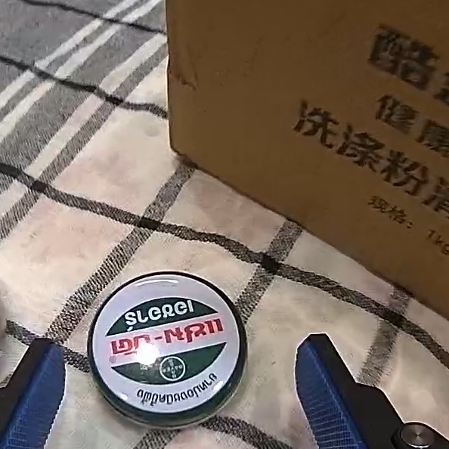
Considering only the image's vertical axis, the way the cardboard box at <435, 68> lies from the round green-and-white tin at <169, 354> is up.
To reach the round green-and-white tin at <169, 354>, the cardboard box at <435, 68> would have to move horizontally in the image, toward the left.
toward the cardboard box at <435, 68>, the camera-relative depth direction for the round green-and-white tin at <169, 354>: closer
